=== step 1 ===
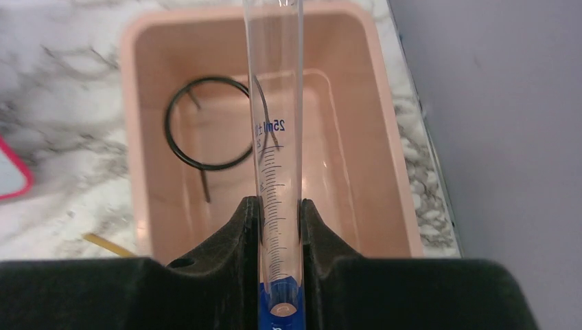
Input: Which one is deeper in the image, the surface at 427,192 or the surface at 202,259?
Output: surface at 427,192
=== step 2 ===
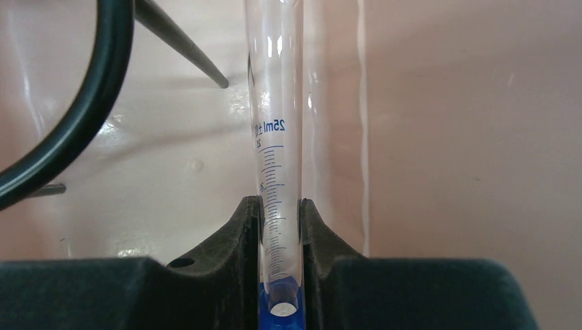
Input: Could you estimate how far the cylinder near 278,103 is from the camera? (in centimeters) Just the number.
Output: 11.6
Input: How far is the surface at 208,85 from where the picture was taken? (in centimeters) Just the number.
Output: 17.1
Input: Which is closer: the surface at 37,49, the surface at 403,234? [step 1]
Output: surface at 403,234
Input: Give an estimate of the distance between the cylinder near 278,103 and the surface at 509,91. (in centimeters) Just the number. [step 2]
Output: 22.6
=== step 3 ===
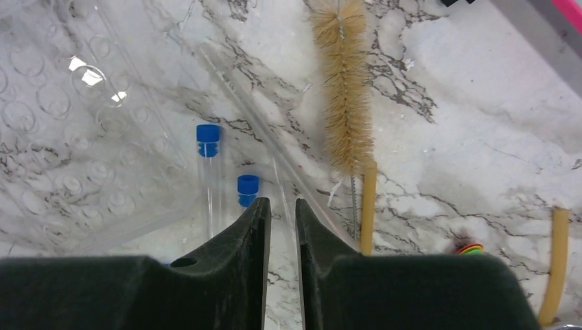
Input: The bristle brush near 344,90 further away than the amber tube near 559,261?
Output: Nope
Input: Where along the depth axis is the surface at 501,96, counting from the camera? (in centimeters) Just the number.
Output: 17.5
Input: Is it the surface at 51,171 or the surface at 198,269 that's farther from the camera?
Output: surface at 51,171
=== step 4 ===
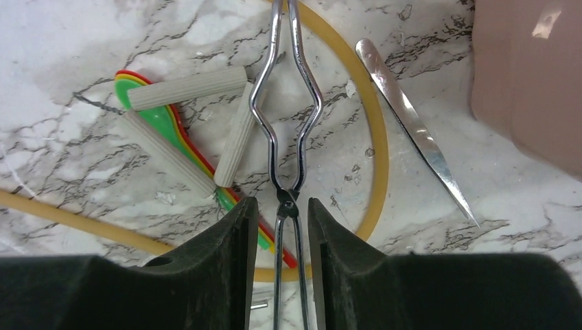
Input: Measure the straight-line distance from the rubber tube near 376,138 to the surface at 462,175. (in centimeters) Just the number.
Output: 5.8
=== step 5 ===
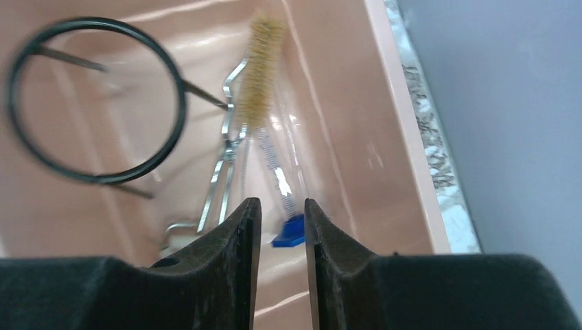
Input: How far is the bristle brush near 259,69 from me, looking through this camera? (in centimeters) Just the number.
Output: 23.7
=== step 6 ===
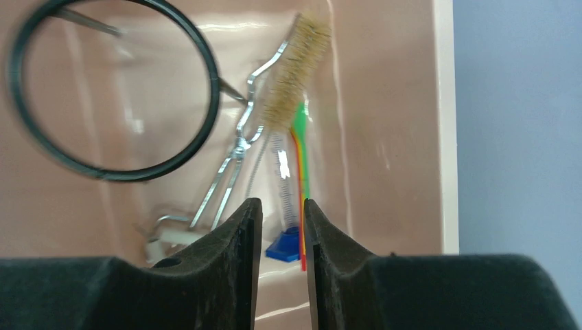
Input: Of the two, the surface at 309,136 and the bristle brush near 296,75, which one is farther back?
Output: surface at 309,136
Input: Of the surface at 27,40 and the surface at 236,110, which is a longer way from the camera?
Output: surface at 236,110
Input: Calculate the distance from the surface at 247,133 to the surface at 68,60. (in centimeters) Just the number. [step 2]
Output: 9.9
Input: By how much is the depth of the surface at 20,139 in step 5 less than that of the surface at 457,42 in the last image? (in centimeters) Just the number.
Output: 18.0
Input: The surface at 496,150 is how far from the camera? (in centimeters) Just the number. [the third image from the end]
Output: 16.8
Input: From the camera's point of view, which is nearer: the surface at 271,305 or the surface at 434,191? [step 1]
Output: surface at 271,305
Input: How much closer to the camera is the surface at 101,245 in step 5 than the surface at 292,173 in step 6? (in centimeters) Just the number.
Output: 7.8
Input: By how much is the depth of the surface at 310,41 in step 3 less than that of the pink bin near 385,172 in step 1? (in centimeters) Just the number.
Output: 10.3
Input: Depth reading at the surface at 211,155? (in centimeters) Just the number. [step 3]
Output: 16.9
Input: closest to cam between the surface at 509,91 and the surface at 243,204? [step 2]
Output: surface at 243,204
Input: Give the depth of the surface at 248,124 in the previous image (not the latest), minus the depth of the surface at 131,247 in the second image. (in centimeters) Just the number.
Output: 8.0
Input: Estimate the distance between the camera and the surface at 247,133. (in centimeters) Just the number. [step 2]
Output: 18.2
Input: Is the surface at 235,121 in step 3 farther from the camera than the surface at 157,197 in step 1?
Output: Nope
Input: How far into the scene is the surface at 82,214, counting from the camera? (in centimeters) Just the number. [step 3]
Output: 18.5
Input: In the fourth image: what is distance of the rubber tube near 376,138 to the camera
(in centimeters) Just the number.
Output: 16.5
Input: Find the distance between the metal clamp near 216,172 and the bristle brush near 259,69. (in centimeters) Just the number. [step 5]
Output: 10.1
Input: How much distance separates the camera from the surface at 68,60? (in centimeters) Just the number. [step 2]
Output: 15.0
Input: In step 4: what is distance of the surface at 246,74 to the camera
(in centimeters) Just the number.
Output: 14.7
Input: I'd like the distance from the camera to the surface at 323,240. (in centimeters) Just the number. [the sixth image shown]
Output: 8.8
